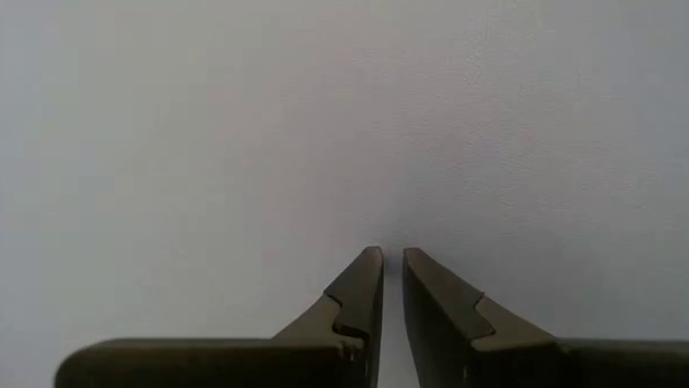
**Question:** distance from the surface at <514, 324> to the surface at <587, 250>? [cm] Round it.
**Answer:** ~5 cm

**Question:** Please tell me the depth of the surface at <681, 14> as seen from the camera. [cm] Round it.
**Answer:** It's roughly 9 cm from the lens.

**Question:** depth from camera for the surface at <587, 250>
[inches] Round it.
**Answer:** Around 4 in.

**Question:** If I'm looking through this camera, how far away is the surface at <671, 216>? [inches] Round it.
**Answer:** About 3 in from the camera.

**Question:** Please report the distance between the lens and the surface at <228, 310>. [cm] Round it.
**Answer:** Somewhere near 14 cm.

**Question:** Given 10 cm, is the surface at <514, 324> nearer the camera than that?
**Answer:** yes

